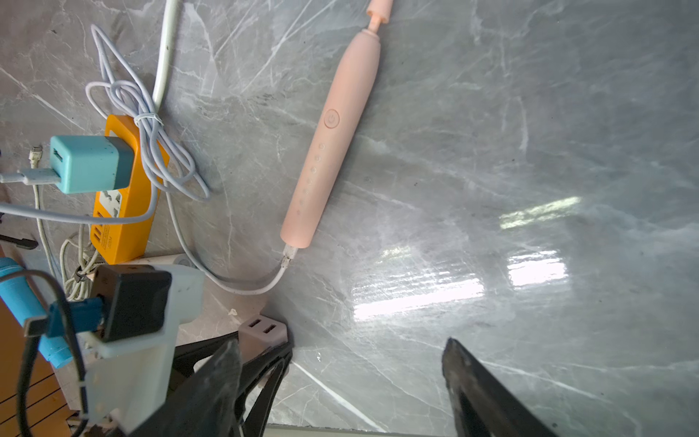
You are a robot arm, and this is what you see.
If the gripper swept sideways toward the teal adapter, which of its sides, left or right, would the gripper reach first, as seen from the camera?
Options: left | right
right

Which side should I shove the orange power strip from, left or right, so it slides out of the frame across the more distant side edge?
Options: left | right
left

Suppose a robot drags the orange power strip a little to the right. Relative to the image, is that away from the centre or toward the centre?
Options: away from the centre | toward the centre
toward the centre

In a coordinate system for this image where y increases upward, would the orange power strip get a lower y value than the teal adapter?
Options: no | yes
yes

